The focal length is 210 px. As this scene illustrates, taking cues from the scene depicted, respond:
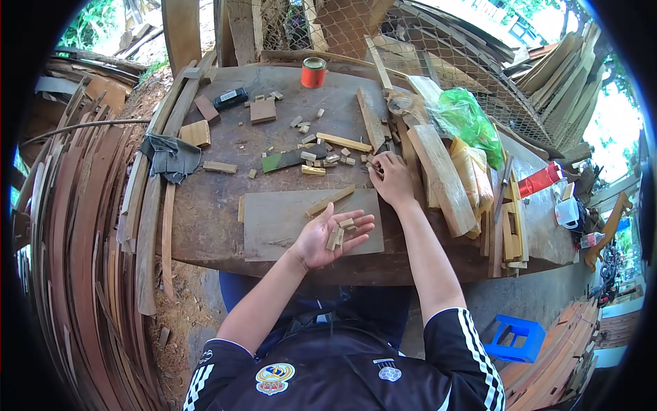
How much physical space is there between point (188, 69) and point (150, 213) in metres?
0.504

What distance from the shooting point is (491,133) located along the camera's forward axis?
573 mm

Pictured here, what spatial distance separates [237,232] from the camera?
1.464ft

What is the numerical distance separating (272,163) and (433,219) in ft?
1.484

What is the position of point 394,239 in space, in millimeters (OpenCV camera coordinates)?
(148, 65, 488)

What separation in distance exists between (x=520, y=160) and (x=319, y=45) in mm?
1579

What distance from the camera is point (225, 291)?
58.6 centimetres

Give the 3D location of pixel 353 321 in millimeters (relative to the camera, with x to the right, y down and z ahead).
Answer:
(51, 269, 467)

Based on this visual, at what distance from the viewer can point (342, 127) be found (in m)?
0.565

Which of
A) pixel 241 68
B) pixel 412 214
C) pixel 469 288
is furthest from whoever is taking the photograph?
pixel 469 288

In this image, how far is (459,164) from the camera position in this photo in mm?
532

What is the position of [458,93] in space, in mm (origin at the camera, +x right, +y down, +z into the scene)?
(450, -424, 564)

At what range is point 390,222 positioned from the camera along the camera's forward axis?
19.18 inches

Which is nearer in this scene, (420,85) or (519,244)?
(519,244)

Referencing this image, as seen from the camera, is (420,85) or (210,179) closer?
(210,179)

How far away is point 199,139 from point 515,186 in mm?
1091

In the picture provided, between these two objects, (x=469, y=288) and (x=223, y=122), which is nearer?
(x=223, y=122)

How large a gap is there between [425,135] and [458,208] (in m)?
0.200

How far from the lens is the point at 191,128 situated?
45.6 cm

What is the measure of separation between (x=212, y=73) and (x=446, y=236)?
36.76 inches

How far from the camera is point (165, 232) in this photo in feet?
1.272

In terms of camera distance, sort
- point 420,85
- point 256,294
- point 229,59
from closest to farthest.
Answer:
point 256,294 < point 420,85 < point 229,59

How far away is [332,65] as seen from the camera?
74.6cm
